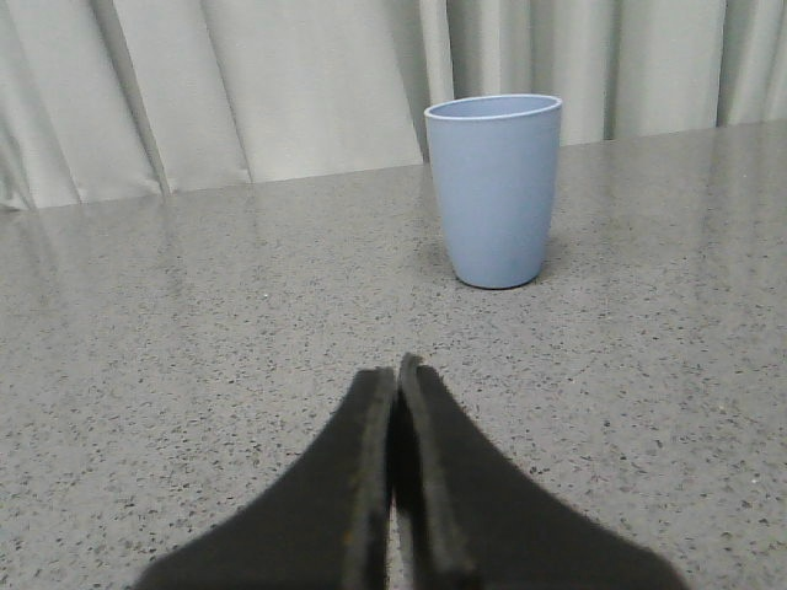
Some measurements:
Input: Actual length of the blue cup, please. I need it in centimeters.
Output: About 12.1 centimeters.
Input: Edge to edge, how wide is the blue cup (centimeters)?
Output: About 6.6 centimeters.
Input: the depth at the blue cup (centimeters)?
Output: About 33.0 centimeters.
